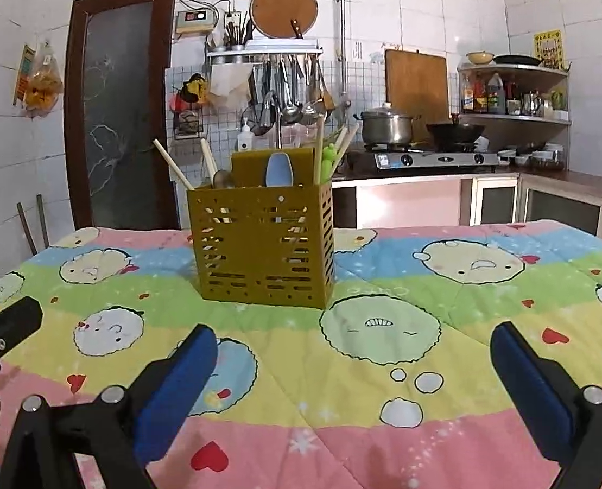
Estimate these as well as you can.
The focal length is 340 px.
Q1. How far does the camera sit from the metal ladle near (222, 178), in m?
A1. 0.404 m.

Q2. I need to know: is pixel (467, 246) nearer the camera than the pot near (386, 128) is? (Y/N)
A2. Y.

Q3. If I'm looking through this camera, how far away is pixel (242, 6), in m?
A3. 1.433 m.

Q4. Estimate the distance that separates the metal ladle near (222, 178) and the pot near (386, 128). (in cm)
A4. 119.1 cm.

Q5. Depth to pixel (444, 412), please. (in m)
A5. 0.188 m.

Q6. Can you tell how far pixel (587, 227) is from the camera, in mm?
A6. 1049 mm.

